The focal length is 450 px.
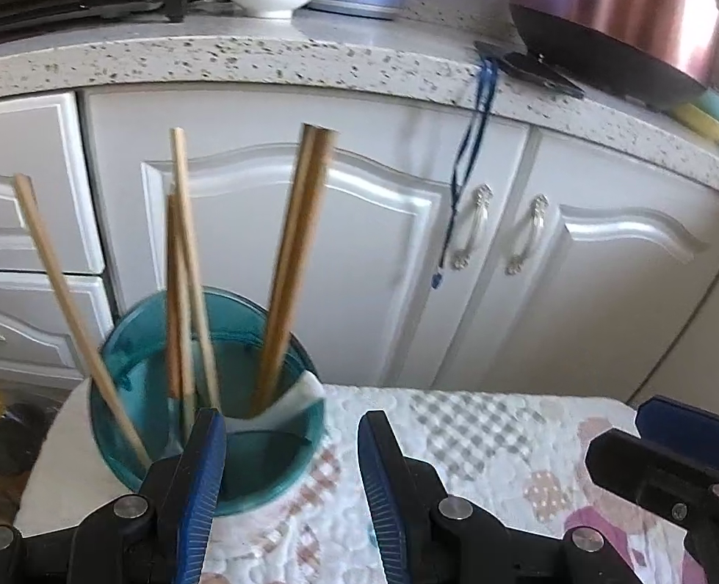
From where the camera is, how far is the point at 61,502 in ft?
0.830

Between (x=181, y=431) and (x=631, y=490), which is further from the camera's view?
(x=181, y=431)

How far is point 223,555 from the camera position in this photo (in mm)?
258

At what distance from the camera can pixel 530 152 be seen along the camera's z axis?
0.437 metres

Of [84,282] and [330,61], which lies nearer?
[330,61]

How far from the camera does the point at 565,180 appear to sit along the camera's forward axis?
460 millimetres

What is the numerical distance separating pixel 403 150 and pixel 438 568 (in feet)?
1.333

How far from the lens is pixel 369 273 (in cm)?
52.4

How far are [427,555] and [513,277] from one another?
0.514 m

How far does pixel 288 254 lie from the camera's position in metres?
0.230

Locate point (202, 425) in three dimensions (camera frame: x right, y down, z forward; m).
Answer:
(-0.039, 0.034, 0.107)

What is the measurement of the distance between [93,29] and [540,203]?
526 mm

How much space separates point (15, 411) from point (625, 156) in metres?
0.901

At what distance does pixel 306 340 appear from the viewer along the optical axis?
584mm

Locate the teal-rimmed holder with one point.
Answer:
[206,403]

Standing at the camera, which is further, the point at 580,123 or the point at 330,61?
the point at 580,123

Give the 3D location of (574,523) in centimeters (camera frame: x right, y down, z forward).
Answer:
(19.2, 19.0, 32.0)

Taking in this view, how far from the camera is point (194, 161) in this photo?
1.353 ft
